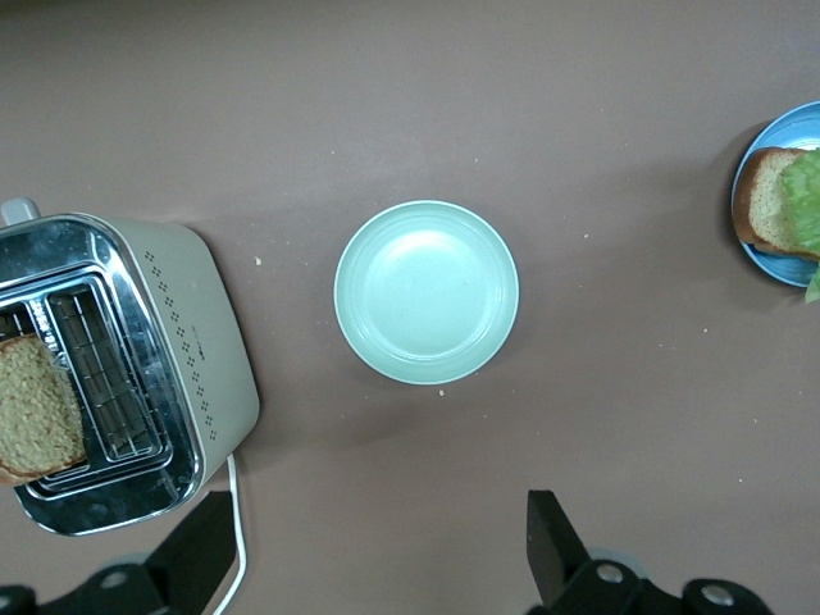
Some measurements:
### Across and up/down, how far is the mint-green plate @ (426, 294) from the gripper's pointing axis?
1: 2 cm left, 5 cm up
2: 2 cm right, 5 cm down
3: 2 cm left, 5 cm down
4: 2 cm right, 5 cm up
4

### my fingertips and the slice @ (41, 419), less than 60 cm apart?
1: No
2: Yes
2

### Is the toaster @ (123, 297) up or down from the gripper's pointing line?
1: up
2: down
1

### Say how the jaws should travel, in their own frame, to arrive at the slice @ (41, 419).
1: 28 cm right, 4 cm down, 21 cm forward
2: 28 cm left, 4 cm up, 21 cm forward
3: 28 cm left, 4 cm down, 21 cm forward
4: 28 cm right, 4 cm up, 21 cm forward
3

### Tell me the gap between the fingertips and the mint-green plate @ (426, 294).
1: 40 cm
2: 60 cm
1

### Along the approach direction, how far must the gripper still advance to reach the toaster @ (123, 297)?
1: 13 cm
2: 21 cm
2

